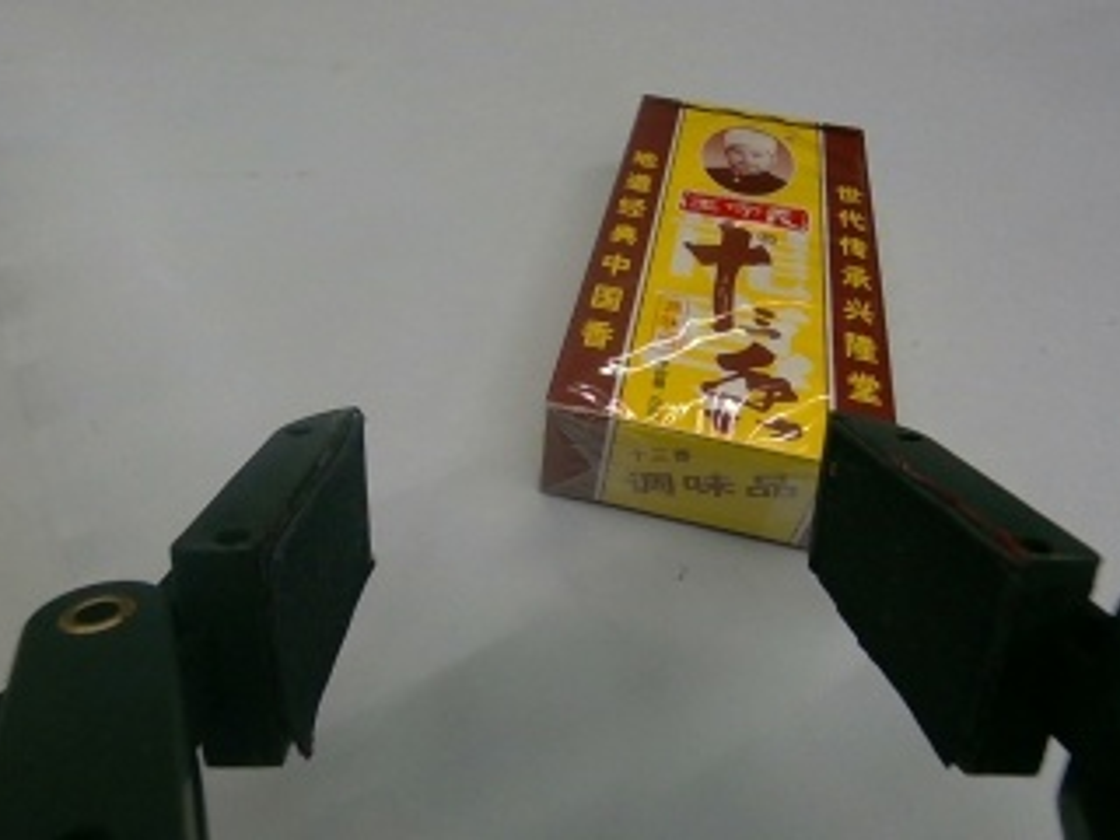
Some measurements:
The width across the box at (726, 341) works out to 5.7 cm.
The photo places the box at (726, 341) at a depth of 13.8 cm.
